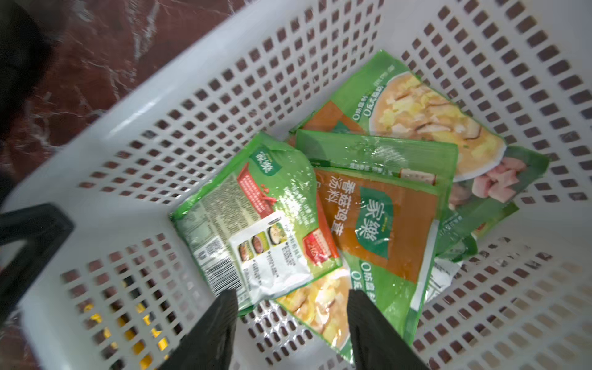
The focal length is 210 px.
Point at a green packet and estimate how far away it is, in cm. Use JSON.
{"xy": [251, 226], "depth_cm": 19.9}
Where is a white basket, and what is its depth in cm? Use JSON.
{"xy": [504, 54], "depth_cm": 14.1}
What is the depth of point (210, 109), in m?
0.149
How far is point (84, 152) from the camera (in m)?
0.123
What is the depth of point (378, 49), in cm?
20.0
